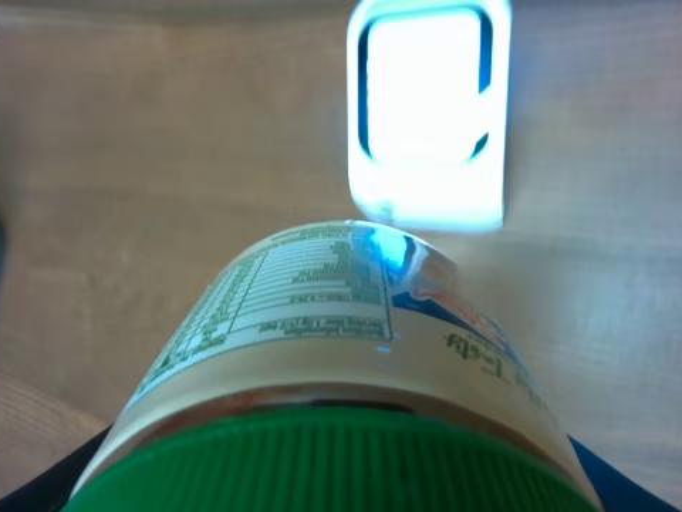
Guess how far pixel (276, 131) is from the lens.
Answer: 373 millimetres
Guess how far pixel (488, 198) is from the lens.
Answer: 250 millimetres
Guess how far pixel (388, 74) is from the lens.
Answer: 252 millimetres
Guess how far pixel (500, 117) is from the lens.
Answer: 235 millimetres
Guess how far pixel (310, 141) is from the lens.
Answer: 359 millimetres
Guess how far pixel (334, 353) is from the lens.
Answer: 66 millimetres
